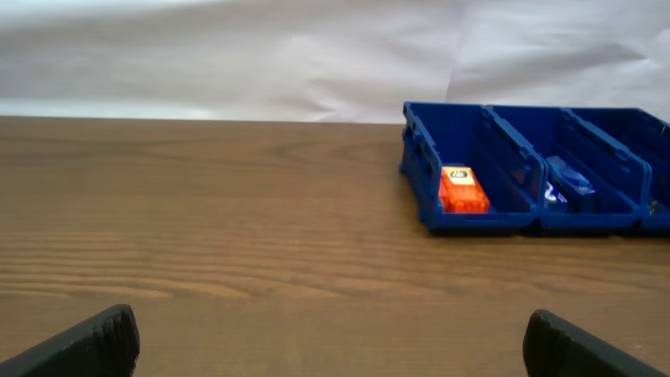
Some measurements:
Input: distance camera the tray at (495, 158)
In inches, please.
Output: 17.5
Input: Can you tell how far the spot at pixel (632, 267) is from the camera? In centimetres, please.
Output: 37.5
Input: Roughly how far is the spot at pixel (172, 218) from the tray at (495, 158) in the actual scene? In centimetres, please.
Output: 35.1
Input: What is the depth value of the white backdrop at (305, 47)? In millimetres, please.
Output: 566
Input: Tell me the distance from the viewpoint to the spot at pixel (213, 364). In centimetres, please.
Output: 27.2
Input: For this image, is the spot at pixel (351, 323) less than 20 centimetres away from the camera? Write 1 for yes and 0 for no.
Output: 0
